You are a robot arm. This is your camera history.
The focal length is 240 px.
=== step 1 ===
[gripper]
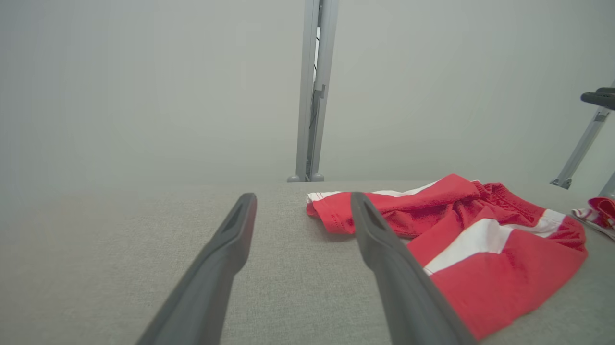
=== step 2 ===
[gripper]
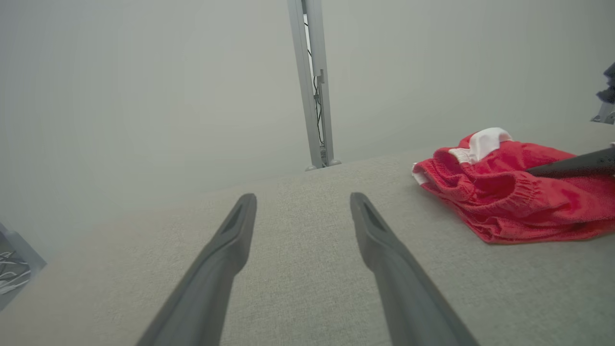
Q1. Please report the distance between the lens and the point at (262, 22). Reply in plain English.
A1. The point at (262, 22) sits 55.0cm from the camera.

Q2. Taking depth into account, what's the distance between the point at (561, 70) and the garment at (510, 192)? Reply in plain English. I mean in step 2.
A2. Measured in 3D, the distance from the point at (561, 70) to the garment at (510, 192) is 86.5cm.

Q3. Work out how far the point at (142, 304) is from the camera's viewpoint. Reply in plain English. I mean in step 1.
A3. The camera depth at the point at (142, 304) is 19.2cm.

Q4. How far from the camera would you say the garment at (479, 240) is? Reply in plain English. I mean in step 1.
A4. From the lens, the garment at (479, 240) is about 22.8cm away.

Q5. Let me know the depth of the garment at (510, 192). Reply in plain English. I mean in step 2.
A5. The garment at (510, 192) sits 20.4cm from the camera.

